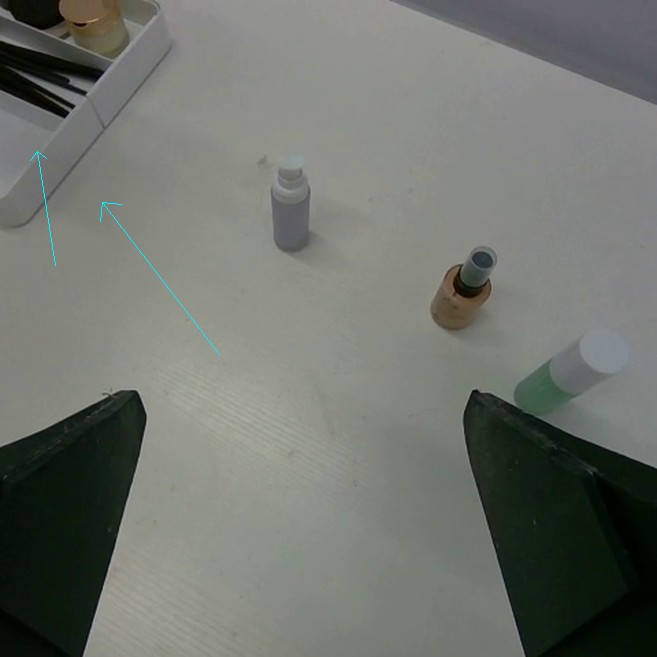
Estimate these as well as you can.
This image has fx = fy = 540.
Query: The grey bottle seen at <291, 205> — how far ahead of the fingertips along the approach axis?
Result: Estimated 10.1 in.
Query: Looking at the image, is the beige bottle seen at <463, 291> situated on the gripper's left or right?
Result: My answer: right.
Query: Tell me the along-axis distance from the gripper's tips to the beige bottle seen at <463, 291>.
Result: Around 7.9 in forward.
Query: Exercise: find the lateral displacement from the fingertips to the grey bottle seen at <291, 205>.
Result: Should be 0.4 in left.
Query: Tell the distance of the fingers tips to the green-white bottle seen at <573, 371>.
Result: That's about 10.0 in.
